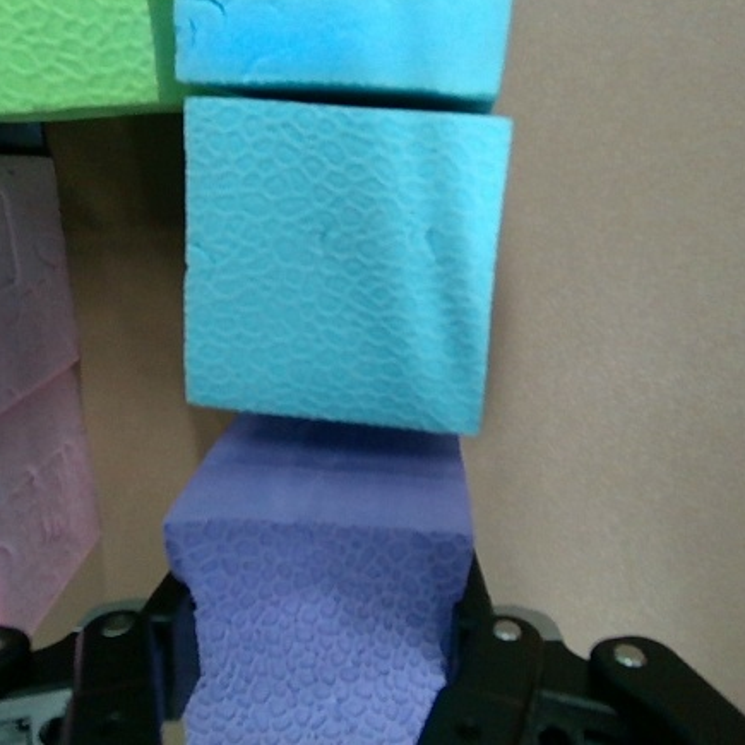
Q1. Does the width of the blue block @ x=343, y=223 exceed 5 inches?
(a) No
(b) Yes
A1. a

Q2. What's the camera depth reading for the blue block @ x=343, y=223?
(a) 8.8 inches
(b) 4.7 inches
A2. b

